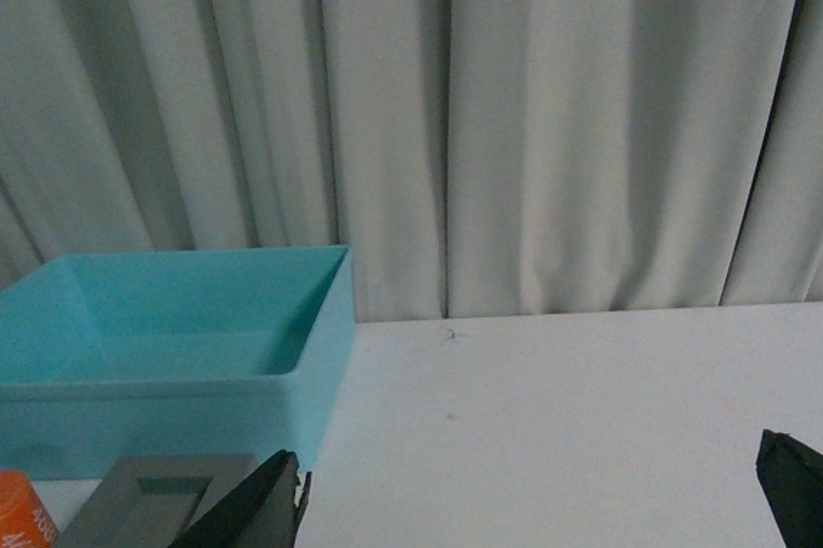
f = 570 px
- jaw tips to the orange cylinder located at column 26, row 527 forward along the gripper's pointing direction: 15.9 cm
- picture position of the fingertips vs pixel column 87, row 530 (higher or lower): Higher
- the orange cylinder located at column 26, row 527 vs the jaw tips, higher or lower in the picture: Lower
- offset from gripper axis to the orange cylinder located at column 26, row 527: Left 27.1 cm / down 20.7 cm
